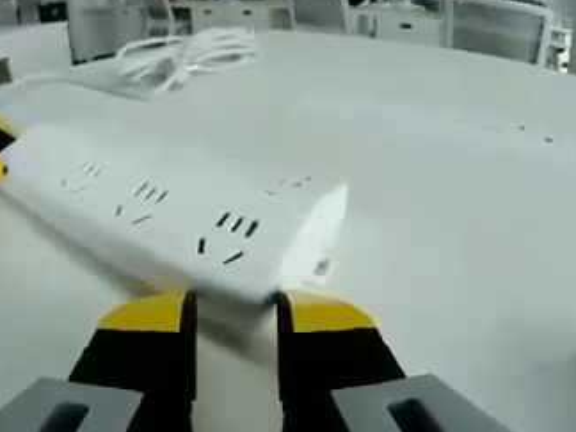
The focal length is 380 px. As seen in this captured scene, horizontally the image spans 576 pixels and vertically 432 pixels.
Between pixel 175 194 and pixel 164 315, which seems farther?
pixel 175 194

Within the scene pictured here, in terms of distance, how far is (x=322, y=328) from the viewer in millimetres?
99

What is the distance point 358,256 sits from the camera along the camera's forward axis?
0.596 ft

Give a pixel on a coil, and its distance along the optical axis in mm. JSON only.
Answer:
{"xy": [180, 56], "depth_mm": 428}

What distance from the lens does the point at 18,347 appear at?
0.383ft

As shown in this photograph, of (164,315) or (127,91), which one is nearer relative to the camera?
(164,315)

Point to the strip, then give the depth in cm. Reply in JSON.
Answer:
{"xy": [169, 214], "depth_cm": 15.7}

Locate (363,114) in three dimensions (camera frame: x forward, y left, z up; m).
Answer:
(0.347, -0.073, 0.094)

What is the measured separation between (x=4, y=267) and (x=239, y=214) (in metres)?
0.12

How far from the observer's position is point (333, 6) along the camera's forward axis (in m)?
2.00

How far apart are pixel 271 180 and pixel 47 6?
4.88 metres

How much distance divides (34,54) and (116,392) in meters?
2.09

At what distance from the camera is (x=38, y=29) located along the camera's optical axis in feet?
4.82

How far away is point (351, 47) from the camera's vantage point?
0.68 metres

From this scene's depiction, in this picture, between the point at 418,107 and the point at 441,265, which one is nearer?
the point at 441,265

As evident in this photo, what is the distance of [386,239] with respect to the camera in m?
0.19

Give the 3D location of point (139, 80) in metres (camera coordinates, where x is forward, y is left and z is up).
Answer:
(0.426, 0.186, 0.166)

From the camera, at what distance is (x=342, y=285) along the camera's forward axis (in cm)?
16.6

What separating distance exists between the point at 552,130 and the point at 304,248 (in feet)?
1.10
